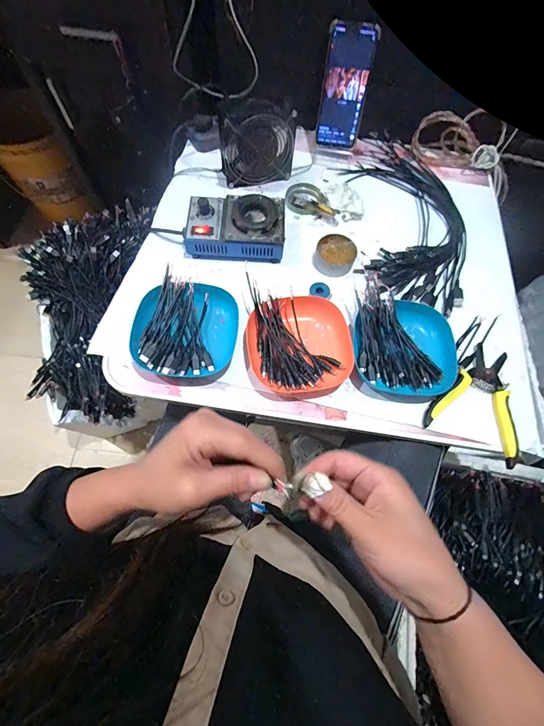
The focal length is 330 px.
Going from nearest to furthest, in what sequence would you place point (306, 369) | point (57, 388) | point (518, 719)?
1. point (518, 719)
2. point (306, 369)
3. point (57, 388)

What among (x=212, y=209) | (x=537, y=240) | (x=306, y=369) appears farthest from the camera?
(x=537, y=240)

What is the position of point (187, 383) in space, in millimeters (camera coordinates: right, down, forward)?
(-113, 27, 435)

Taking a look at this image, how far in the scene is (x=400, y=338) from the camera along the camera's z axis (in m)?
0.457

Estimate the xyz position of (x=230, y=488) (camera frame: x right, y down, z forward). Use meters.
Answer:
(-0.031, 0.094, 0.244)

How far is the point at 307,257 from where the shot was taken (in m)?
0.533

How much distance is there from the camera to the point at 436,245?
0.542 meters

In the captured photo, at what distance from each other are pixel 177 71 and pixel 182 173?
0.153 m

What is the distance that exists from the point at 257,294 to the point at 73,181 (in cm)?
98.2

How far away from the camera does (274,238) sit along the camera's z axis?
489 mm

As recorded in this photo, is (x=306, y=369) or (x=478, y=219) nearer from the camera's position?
(x=306, y=369)

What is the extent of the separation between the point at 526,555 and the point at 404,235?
1.914ft

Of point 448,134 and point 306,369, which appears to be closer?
point 306,369

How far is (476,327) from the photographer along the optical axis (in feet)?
1.600

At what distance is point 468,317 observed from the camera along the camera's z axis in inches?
19.47

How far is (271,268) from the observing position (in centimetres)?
50.2

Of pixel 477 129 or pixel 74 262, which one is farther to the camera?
pixel 74 262

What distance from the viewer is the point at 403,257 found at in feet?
1.708

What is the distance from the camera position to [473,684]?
8.51 inches

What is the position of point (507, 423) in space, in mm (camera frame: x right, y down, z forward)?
(307, 79, 423)

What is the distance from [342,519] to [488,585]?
0.542 metres

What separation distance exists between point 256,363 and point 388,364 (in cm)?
18.1

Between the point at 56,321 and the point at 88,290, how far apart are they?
11.3 centimetres
